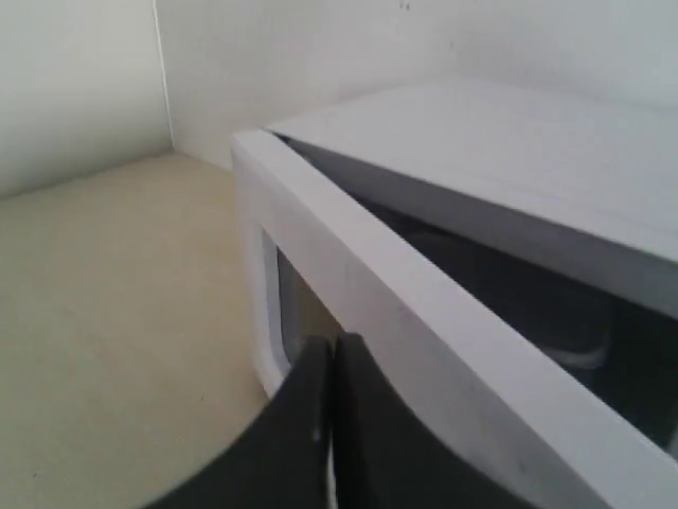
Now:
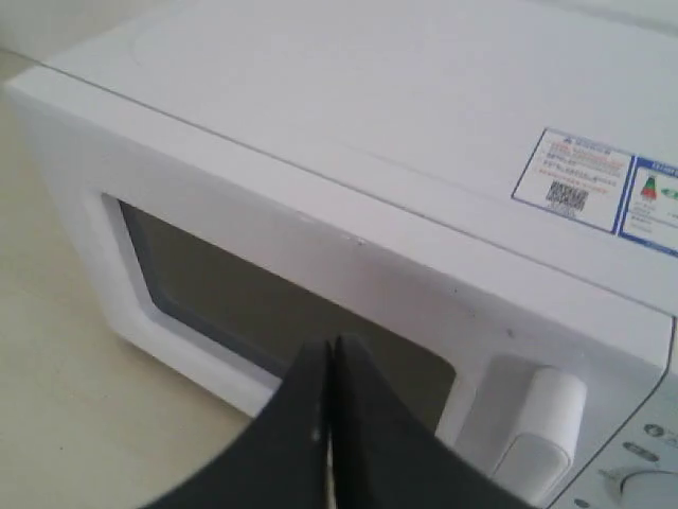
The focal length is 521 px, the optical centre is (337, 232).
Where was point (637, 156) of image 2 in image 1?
out of view
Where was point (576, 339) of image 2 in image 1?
out of view
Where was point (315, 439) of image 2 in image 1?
on the gripper
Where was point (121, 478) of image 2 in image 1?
out of view
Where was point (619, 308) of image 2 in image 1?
out of view
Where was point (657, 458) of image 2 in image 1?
out of view
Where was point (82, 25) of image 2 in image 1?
hidden
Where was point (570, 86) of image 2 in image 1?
out of view
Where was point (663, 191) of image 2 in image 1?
out of view
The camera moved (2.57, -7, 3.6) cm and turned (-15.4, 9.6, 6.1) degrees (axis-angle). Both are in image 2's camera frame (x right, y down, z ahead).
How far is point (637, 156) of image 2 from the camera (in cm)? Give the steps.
Same point in image 1: out of view, so can't triangulate
Depth by eye ≈ 26.9 cm
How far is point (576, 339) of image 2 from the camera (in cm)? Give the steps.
Same point in image 1: out of view, so can't triangulate
Depth by eye ≈ 19.3 cm
